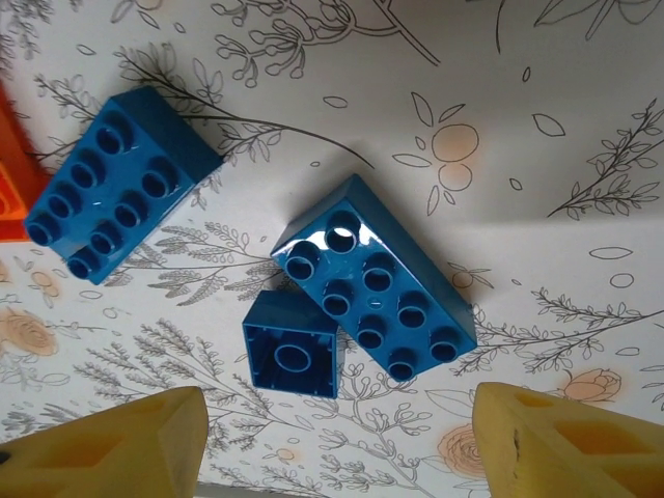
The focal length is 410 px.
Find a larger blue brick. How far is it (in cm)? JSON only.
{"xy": [139, 160], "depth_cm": 11.4}
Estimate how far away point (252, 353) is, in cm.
14.1
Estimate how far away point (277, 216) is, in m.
0.137
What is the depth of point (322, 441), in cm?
19.6
